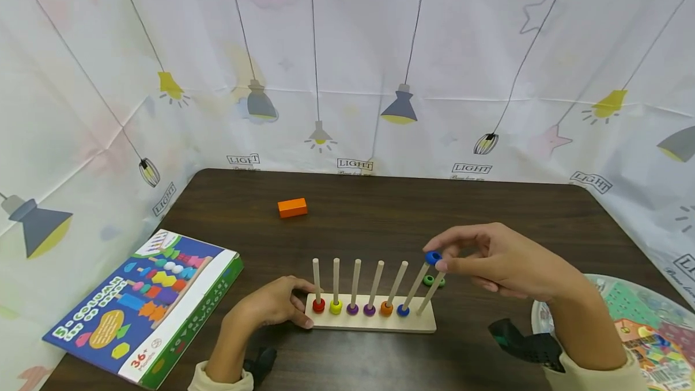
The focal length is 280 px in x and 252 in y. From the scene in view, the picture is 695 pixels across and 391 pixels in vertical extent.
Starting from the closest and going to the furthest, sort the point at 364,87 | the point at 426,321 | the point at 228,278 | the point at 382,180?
the point at 426,321 < the point at 228,278 < the point at 364,87 < the point at 382,180

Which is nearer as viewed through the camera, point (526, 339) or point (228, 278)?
point (526, 339)

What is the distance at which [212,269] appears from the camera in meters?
0.47

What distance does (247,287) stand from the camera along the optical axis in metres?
0.53

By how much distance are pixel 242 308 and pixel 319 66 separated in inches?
18.52

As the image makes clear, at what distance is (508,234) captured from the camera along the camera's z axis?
0.963ft

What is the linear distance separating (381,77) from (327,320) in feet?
1.60

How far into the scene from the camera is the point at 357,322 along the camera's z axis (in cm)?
45.5

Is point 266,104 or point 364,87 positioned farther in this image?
point 266,104

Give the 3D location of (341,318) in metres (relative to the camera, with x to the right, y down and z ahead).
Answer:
(-0.009, 0.218, 0.457)

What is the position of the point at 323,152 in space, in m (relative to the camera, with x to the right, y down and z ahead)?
(-0.060, -0.119, 0.705)

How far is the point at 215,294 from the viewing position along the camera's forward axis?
1.553 feet

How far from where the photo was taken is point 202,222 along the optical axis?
24.48 inches

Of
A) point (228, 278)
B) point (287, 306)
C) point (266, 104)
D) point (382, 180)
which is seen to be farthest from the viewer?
point (382, 180)

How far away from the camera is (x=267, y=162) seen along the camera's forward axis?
0.76 m

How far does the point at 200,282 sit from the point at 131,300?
0.10 metres

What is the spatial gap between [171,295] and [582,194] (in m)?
0.93

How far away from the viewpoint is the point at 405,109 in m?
0.57

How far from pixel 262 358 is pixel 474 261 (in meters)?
0.33

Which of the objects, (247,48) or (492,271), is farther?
(247,48)

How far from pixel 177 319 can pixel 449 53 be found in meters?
0.64

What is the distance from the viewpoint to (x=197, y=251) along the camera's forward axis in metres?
0.50

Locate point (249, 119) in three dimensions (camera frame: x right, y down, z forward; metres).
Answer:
(-0.230, -0.197, 0.657)
